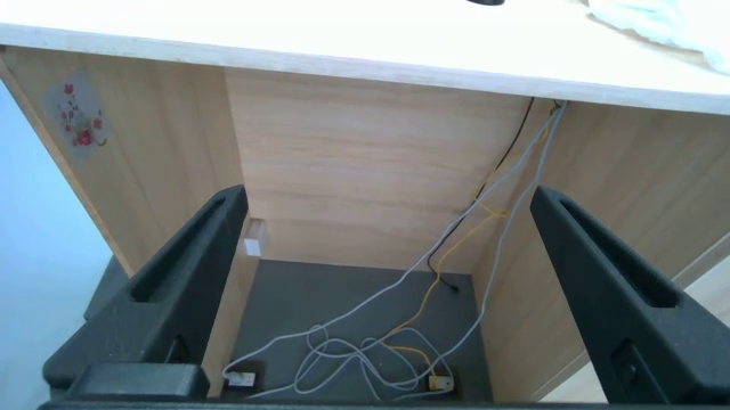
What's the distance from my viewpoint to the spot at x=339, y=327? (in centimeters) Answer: 110 centimeters
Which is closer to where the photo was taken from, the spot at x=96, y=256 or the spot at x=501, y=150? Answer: the spot at x=501, y=150
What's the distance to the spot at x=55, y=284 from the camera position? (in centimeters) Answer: 104 centimeters
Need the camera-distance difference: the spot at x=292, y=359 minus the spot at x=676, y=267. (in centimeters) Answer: 54 centimeters
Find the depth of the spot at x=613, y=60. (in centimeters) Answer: 32 centimeters
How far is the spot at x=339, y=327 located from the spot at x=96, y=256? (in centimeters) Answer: 75 centimeters
